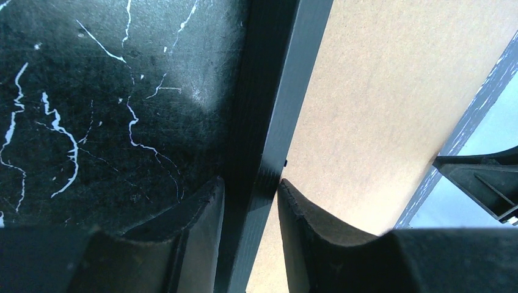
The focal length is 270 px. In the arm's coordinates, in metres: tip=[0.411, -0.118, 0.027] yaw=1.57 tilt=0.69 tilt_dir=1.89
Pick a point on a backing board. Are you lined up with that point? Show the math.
Backing board: at (379, 92)
Spot straight below the gripper: (250, 180)
Offset right in the image: about 0.103 m
Offset up in the image: about 0.027 m
Image right, in the arm's axes = (cos(yaw), sin(yaw)) = (cos(1.57), sin(1.57)) = (0.001, 1.000)
Image up, in the arm's axes = (-sin(yaw), cos(yaw)) = (-1.000, 0.001)
Move = offset right * image right + offset up * image up = 0.103 * (0.001, 1.000) + 0.027 * (-1.000, 0.001) = (-0.027, 0.103) m
Goal = tip + move = (0.411, -0.118) + (-0.027, 0.103) = (0.384, -0.015) m
Distance to move = sqrt((-0.027)^2 + 0.103^2) = 0.106 m
Lined up (within 0.02 m)? 0.106 >= 0.02, so no
